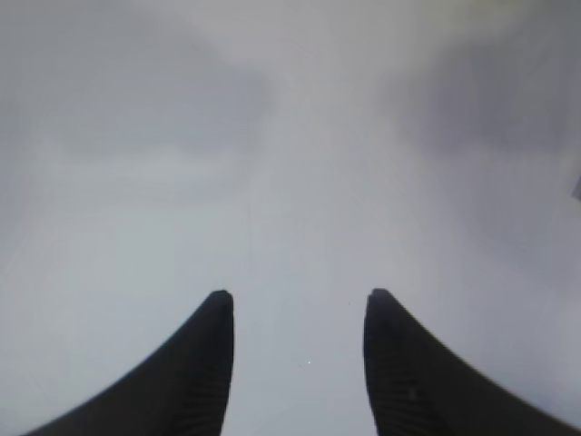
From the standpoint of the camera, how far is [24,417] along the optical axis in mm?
269

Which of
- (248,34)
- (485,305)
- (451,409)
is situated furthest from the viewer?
(485,305)

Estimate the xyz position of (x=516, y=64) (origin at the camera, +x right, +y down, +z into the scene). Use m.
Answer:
(0.127, -0.078, 0.254)

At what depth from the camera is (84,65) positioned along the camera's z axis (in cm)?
24.2

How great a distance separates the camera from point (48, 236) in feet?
0.835

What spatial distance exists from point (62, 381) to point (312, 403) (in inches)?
5.92

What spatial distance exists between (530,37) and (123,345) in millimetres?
293

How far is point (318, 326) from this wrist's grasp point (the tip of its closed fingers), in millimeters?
156

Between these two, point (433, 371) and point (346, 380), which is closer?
point (433, 371)

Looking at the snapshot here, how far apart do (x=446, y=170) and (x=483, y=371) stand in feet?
0.422

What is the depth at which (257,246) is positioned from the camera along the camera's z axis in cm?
26.1

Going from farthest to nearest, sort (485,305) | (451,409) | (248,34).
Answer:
(485,305)
(248,34)
(451,409)

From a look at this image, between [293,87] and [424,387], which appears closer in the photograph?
[424,387]

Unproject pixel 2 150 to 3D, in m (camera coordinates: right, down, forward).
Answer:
(-0.157, -0.029, 0.246)

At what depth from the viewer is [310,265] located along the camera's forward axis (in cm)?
26.4

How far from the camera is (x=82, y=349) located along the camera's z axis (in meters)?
0.265

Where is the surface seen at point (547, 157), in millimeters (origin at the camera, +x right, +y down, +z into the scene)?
(150, -27, 262)

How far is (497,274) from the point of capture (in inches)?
10.66

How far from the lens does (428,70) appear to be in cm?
25.2

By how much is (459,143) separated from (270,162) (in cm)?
11.0

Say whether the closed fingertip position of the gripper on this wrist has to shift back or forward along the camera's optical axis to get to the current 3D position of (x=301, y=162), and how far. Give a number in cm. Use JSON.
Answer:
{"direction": "forward", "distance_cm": 13.5}

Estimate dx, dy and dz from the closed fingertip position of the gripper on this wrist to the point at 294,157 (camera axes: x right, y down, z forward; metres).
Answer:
(0.000, -0.058, 0.134)

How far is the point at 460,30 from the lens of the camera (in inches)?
9.82

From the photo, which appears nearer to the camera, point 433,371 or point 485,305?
point 433,371

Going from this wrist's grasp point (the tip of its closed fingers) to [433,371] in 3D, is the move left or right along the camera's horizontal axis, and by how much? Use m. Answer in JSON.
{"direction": "right", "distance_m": 0.023}

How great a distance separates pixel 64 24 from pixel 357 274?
8.36 inches

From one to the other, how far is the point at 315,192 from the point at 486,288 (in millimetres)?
119
